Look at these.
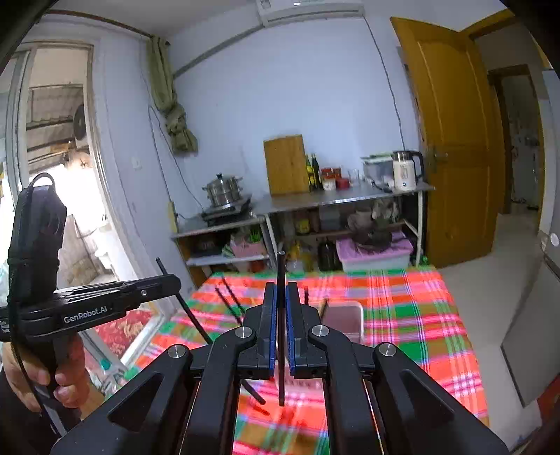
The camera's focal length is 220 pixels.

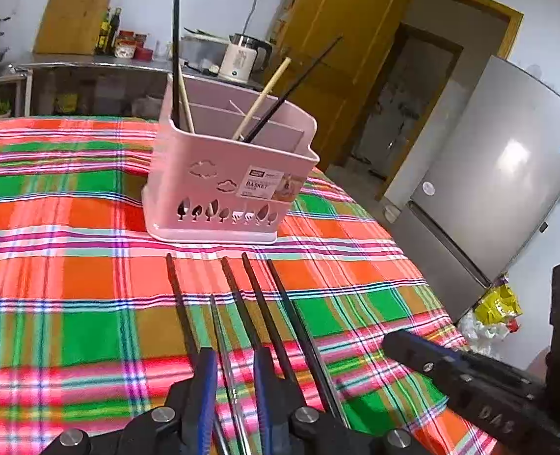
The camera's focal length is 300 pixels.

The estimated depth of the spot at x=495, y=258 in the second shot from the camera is 3.0 ft.
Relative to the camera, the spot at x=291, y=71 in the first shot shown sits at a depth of 4.4 ft.
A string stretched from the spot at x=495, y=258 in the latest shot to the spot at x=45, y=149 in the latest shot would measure 4.2 ft.
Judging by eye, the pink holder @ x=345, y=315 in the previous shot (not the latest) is 1.0 ft from the camera.
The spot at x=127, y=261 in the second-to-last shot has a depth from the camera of 4.3 ft.
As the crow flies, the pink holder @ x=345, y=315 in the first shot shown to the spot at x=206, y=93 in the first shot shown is 6.3 ft.
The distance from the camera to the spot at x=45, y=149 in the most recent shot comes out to 1.0 ft.
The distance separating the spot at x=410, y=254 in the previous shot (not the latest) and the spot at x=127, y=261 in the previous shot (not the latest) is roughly 6.6 ft.
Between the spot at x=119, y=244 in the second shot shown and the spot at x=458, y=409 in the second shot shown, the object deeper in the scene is the spot at x=119, y=244 in the second shot shown.
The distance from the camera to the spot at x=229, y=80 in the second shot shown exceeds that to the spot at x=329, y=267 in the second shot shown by 3.0 ft.
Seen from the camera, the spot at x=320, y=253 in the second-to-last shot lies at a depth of 5.9 ft.
